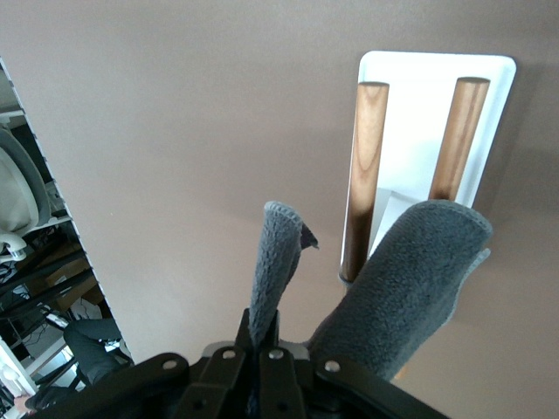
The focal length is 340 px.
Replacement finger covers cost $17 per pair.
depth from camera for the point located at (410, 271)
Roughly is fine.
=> 160 mm
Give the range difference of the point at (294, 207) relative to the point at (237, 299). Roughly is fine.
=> -134 mm
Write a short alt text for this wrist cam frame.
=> A gripper with grey fabric on its fingers reaches toward a white object with two wooden rods on a plain surface.
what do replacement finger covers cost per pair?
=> $17
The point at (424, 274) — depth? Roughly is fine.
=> 160 mm
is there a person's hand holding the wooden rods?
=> No, no hand is holding them.
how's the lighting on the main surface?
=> Soft and fairly dim, with faint shadows
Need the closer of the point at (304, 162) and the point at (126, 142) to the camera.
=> the point at (304, 162)
